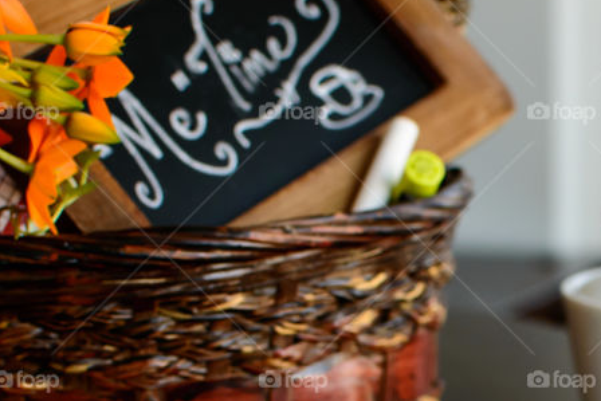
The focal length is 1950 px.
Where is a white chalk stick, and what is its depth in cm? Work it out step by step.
Pixel: (387, 164)
Edges: (364, 211), (409, 118)
Apparent span = sqrt((409 - 364)^2 + (211 - 118)^2) = 103 px
Physical span: about 3.5 cm
Depth = focal length * physical span / apparent span = 1950 * 3.5 / 103 = 66.3 cm
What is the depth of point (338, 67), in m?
0.693
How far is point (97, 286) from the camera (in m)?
0.578
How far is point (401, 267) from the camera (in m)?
0.637
